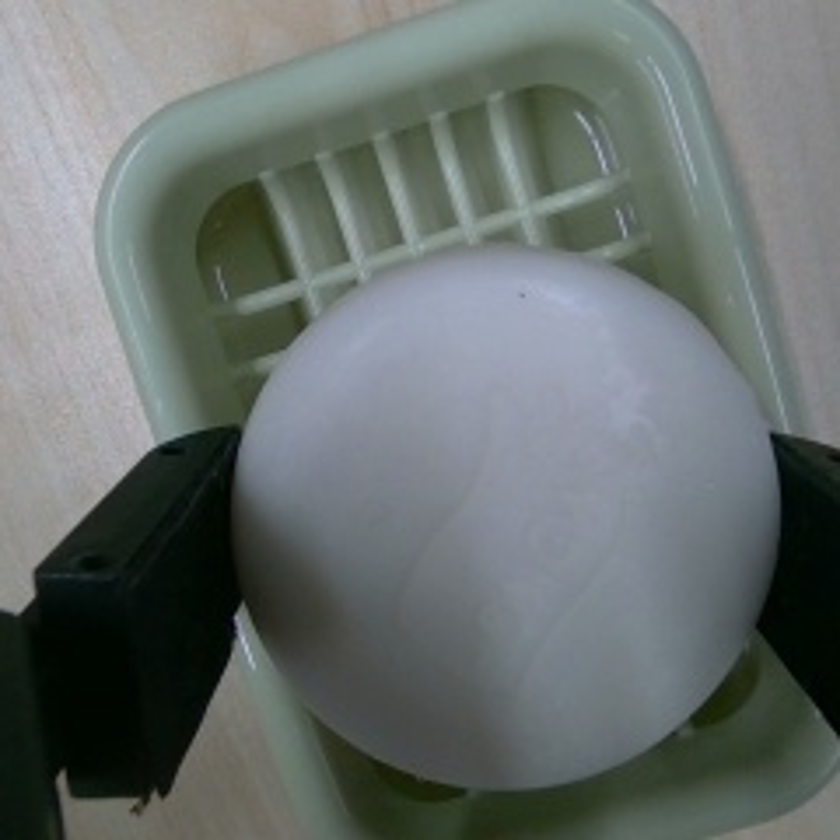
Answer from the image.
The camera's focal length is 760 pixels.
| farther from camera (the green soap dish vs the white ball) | The green soap dish |
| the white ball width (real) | 5.9 centimeters |
